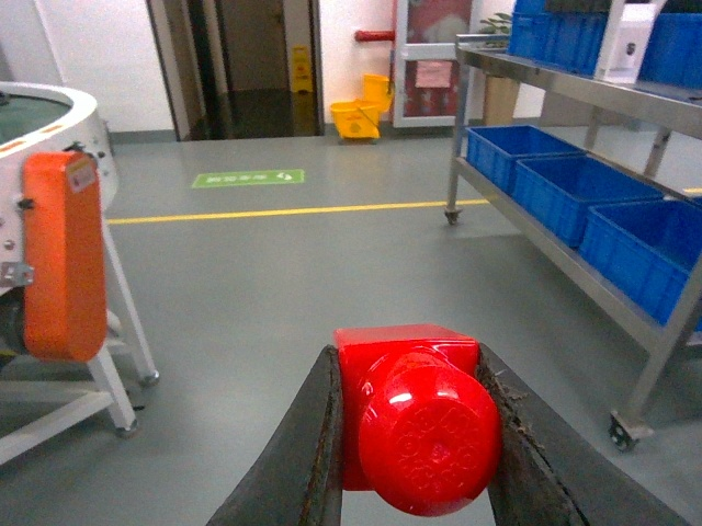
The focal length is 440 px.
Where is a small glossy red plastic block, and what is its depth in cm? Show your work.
Position in the image: (422, 438)
Edges: (345, 425), (498, 415)
Span in the image = √((498 − 345)² + (425 − 415)²) = 153 px
Physical span ≈ 2.7 cm
Depth = focal length × physical span / span in the image = 440 × 2.7 / 153 = 7.8 cm
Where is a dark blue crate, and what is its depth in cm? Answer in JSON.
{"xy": [644, 246], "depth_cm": 113.7}
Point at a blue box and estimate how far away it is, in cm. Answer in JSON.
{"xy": [556, 191], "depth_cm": 148.5}
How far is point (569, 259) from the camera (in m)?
1.39
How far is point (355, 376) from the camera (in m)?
0.09
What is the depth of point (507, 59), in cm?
173.0
